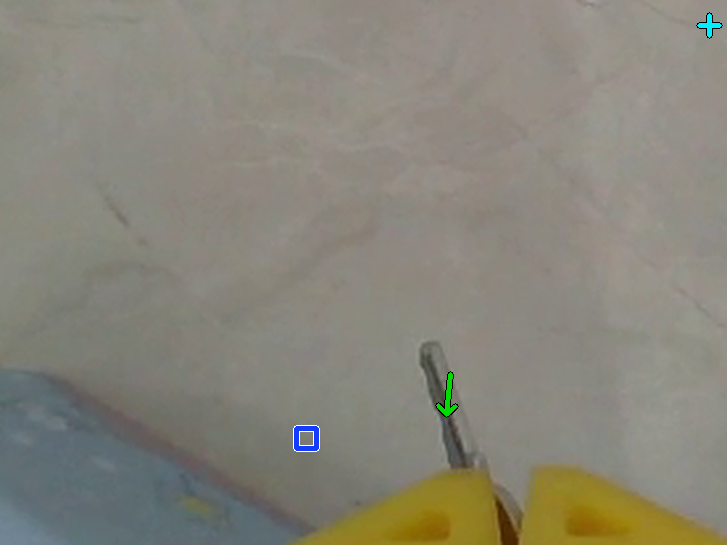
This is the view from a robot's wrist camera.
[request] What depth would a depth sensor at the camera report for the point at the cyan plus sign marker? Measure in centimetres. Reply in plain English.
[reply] Along the camera's viewing axis, the point at the cyan plus sign marker is 20.0 cm out.
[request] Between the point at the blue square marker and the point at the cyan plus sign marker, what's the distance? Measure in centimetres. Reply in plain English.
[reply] A straight line from the point at the blue square marker to the point at the cyan plus sign marker would be 11.9 cm long.
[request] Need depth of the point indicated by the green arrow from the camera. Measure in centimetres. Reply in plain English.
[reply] The camera sees the point indicated by the green arrow at a depth of 20.5 cm.
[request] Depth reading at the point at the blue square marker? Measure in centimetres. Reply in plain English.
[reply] In this image, the depth of the point at the blue square marker is roughly 22.3 cm.
